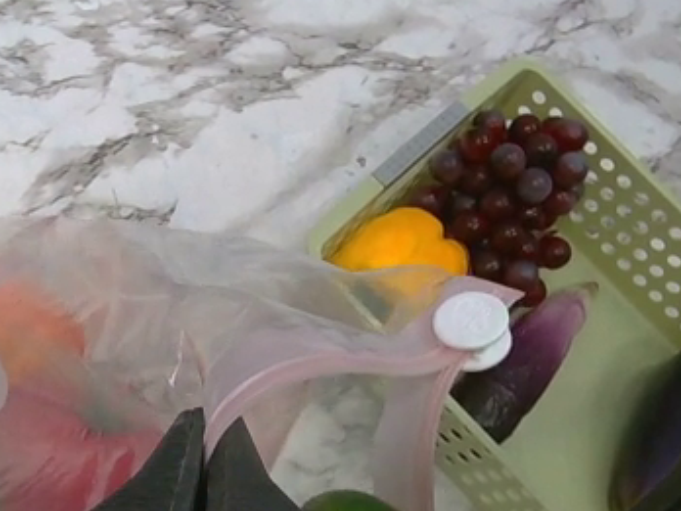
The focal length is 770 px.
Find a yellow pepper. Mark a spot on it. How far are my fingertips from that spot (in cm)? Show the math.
Where the fingertips would meet: pixel (212, 430), depth ≈ 14.9 cm
Yellow pepper: pixel (404, 235), depth ≈ 42.8 cm
Ahead = object depth - fingertip depth = 42.8 - 14.9 = 27.9 cm
Right of the fingertips ≈ 9.4 cm
Down from the fingertips ≈ -7.3 cm
Distance = √(ahead² + right² + down²) = √(27.9² + 9.4² + (-7.3)²) = 30.3 cm
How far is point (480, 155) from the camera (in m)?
0.46
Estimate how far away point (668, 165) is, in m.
0.58
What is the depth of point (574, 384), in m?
0.50
